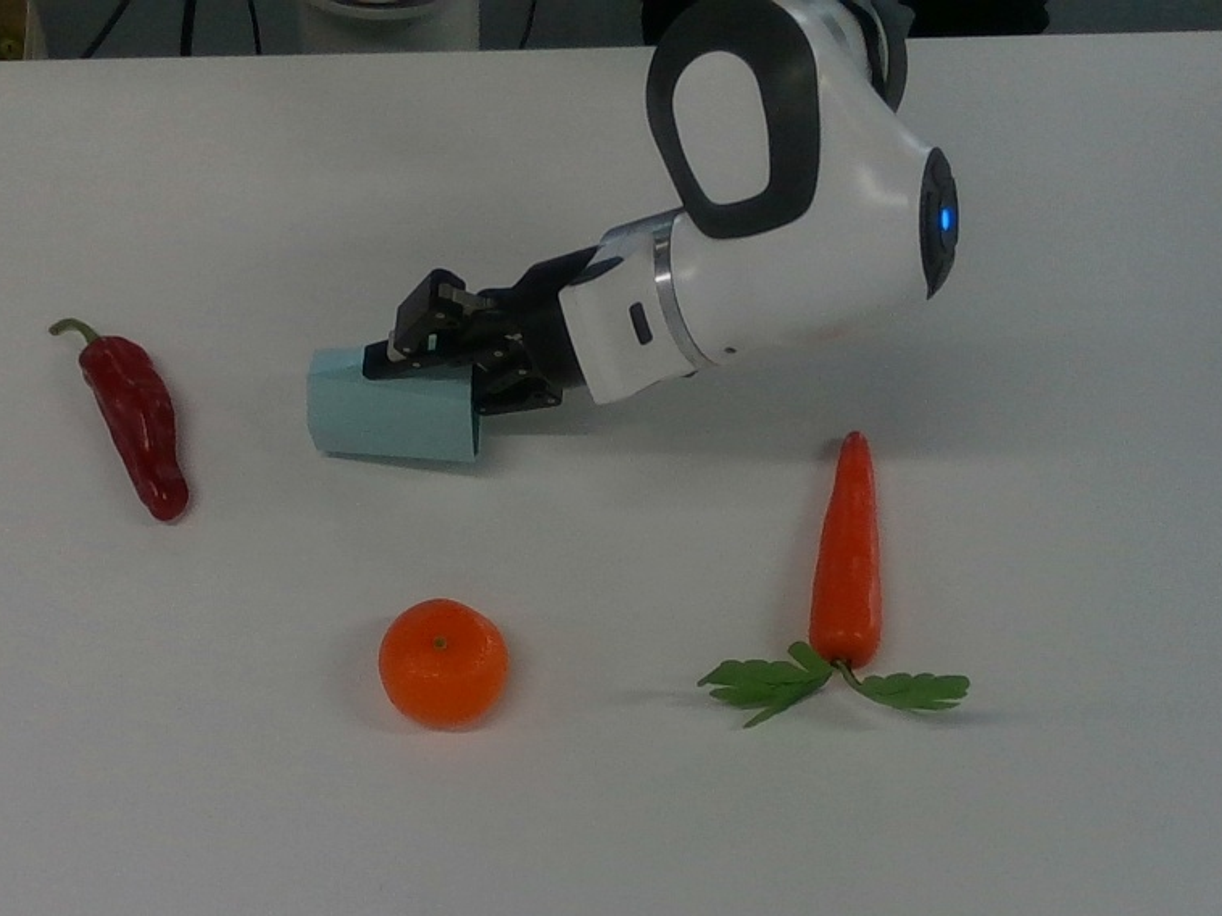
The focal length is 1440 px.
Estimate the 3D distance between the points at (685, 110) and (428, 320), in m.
0.197
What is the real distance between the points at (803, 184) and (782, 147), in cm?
2.2
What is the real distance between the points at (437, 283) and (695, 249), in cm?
15.4
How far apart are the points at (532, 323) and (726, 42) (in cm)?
18.7
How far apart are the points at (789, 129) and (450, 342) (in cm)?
25.2
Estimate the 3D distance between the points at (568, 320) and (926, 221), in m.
0.179
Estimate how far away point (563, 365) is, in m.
0.808
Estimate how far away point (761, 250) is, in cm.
71.6
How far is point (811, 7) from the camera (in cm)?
70.3
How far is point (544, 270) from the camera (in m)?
0.810
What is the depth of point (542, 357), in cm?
80.8
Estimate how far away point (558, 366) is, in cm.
80.9
